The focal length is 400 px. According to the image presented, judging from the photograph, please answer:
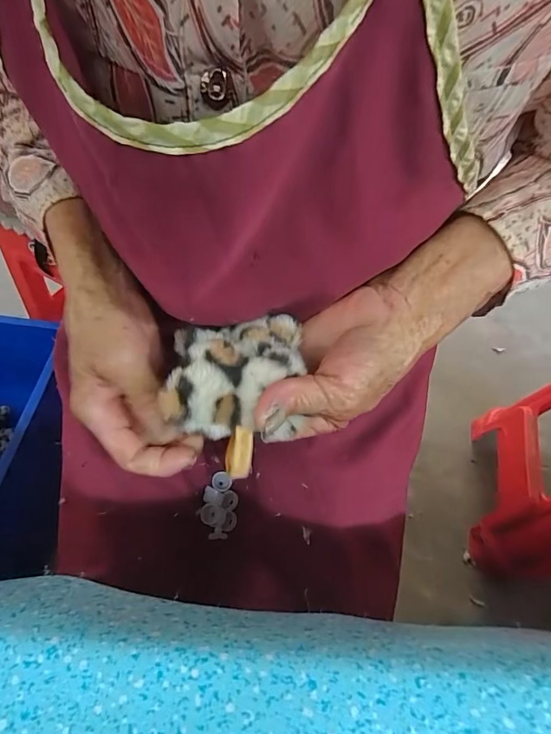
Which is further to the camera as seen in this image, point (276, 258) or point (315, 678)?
point (276, 258)

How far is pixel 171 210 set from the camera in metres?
0.152

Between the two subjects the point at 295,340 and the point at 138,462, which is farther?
the point at 295,340

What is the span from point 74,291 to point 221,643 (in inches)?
8.02

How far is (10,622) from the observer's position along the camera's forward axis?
0.117 m

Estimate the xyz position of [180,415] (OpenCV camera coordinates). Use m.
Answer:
(-0.052, 0.027, 0.207)

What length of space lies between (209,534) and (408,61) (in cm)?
30.0

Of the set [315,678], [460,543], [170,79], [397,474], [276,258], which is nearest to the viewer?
[315,678]

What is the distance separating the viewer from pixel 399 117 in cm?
16.7

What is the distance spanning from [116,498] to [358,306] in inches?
8.12

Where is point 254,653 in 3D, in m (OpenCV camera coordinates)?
(-0.007, 0.090, 0.119)

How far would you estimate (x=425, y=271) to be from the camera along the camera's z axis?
0.807 feet

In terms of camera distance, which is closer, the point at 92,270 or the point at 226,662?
the point at 226,662

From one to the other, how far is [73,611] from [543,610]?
952 mm

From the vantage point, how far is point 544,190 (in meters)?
0.250

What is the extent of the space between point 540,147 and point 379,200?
0.133 metres

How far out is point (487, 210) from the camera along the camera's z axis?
0.253 metres

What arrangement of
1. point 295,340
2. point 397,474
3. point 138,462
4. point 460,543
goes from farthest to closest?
point 460,543 > point 397,474 > point 295,340 > point 138,462

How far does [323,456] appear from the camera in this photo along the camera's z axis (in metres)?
0.279

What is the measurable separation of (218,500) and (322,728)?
0.698 feet

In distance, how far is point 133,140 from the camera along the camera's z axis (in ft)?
0.417

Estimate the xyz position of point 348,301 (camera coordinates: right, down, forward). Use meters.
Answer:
(0.043, -0.038, 0.246)

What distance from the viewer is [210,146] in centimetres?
12.7
